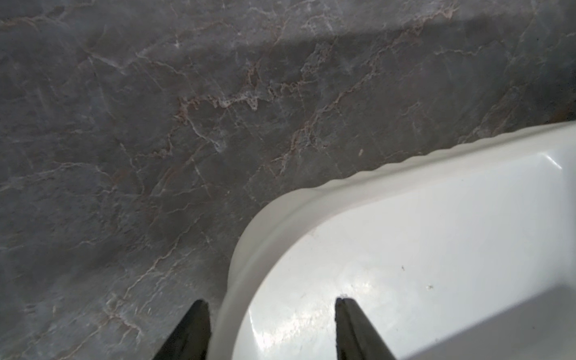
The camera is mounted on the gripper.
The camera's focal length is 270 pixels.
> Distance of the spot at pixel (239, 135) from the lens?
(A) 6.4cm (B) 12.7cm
(B)
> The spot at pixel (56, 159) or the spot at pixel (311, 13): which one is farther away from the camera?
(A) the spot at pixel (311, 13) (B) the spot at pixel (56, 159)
(A)
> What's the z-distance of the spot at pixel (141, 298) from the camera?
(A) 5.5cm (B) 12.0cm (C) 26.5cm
(B)
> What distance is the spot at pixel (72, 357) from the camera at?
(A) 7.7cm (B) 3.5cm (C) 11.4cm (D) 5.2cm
(C)
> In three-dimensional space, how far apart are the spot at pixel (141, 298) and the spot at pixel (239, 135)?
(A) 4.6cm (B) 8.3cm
(B)
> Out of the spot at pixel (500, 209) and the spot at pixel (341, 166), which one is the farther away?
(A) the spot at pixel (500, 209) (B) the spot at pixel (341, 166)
(A)
